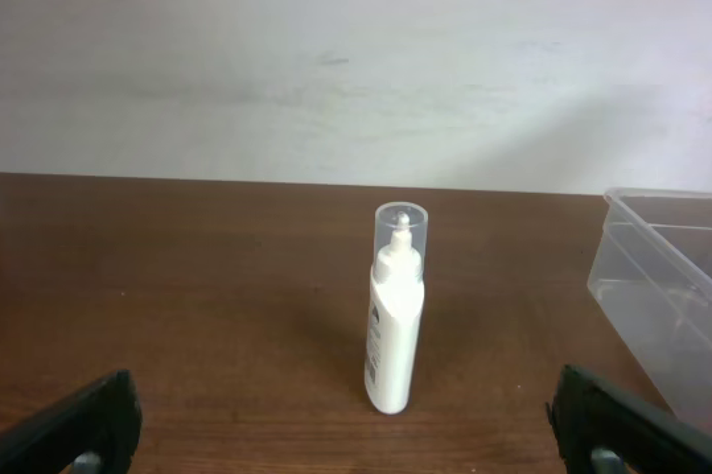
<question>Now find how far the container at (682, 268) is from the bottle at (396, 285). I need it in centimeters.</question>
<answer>About 20 cm apart.</answer>
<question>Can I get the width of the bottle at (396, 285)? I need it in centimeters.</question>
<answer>About 3 cm, judging by the image.</answer>
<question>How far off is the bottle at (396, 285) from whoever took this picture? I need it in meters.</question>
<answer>0.25 m.</answer>
